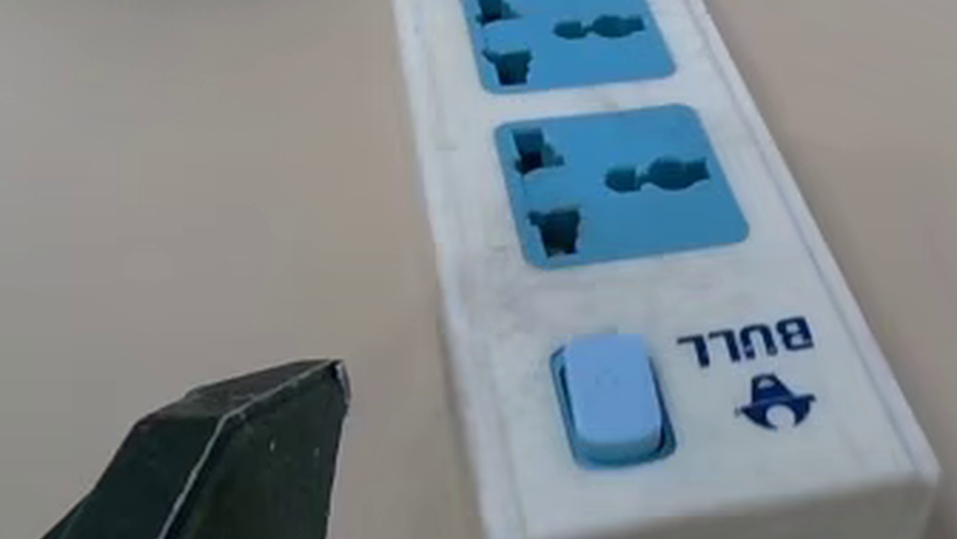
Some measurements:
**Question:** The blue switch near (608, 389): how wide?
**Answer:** Approx. 11 mm

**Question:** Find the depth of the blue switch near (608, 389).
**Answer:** Approx. 134 mm

